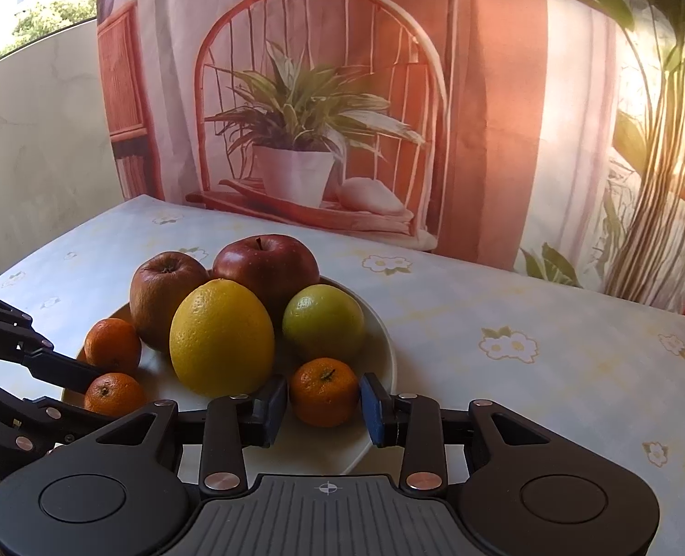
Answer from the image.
Pixel (x=541, y=398) has a depth from the camera of 7.0 inches.
The image puts pixel (x=76, y=67) at a depth of 23.3 inches.
Compared with pixel (x=254, y=454), pixel (x=438, y=75) is farther from the lens by 7.2 inches.
Of pixel (x=292, y=288) and pixel (x=154, y=223), the camera is farther from pixel (x=154, y=223).
Pixel (x=261, y=283) appears at a camera distance of 7.6 inches.
The estimated distance from pixel (x=292, y=288) to pixel (x=254, y=454) is 3.8 inches.
